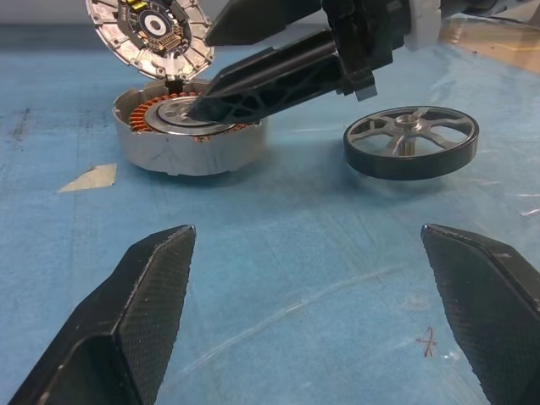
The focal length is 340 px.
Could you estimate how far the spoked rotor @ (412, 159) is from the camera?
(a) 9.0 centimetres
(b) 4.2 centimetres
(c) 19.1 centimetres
(c)
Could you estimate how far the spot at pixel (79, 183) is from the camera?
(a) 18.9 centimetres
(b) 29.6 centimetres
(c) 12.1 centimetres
(a)
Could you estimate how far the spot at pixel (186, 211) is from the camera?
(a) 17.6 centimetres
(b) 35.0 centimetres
(a)
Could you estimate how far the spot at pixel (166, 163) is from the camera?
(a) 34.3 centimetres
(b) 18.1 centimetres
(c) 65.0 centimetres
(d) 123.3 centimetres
(b)
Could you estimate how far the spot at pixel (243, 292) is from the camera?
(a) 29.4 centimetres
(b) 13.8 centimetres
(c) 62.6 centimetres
(b)
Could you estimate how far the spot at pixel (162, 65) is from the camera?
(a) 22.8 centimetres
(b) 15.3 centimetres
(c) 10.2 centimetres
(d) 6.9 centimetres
(a)
